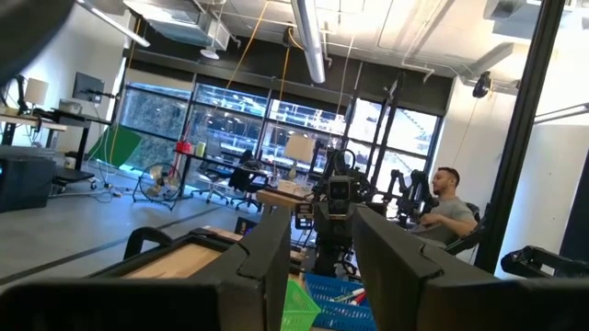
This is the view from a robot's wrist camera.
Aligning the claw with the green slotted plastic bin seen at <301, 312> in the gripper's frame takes 0.1 inches left and 12.8 inches down.
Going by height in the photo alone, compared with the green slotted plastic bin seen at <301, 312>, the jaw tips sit higher.
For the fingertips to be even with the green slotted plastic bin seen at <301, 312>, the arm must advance 10.8 inches.
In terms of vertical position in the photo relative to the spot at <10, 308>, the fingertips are further up.
